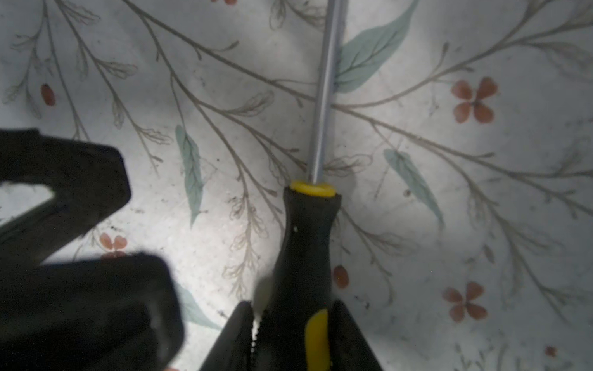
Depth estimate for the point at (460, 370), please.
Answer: 9.7 cm
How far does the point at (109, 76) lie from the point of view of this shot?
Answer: 9.4 cm
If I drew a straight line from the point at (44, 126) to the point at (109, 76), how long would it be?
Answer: 3.6 cm
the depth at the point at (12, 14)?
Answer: 9.4 cm
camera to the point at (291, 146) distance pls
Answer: 9.0 cm
